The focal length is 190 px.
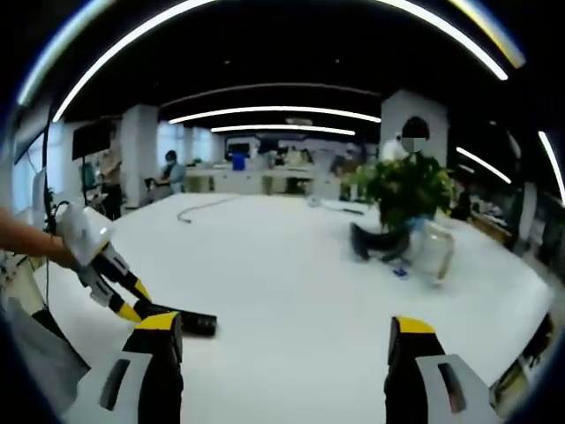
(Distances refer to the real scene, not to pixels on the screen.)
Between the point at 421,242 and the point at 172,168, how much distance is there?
310.8 cm

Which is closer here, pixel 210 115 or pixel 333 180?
pixel 333 180

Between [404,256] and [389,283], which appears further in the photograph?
[404,256]

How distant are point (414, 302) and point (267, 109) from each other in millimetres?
4666

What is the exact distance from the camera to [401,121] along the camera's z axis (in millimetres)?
2434

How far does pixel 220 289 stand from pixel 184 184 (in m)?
2.788

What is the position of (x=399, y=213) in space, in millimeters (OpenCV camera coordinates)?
(325, -35, 453)

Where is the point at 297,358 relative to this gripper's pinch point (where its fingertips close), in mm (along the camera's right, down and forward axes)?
(7, 125, 81)

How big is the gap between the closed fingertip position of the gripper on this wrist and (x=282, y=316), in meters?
0.184

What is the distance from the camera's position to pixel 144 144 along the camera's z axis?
2.966 metres

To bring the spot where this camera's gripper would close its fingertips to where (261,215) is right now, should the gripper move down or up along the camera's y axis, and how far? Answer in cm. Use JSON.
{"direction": "up", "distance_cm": 10.1}

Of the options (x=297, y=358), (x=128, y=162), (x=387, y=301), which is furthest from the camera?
(x=128, y=162)

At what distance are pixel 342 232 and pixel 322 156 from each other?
3.576 m

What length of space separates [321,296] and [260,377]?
0.197 meters

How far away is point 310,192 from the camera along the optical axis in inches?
111.37

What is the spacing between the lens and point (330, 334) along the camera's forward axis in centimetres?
24.9

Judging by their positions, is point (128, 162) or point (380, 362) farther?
point (128, 162)

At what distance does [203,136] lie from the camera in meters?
4.280

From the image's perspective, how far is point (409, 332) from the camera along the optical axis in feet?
0.226

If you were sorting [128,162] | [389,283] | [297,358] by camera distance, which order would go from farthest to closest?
[128,162] → [389,283] → [297,358]

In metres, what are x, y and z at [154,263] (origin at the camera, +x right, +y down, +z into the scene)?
(-0.334, 0.098, 0.391)

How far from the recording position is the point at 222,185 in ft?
9.215

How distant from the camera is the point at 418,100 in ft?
6.772

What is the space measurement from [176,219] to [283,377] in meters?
0.728

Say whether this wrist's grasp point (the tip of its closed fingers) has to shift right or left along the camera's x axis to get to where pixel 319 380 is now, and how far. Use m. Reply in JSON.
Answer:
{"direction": "right", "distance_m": 0.033}

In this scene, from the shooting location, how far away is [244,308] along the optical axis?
29.7 centimetres

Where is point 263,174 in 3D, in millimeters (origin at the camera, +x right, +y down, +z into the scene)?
(-311, -788, 2788)
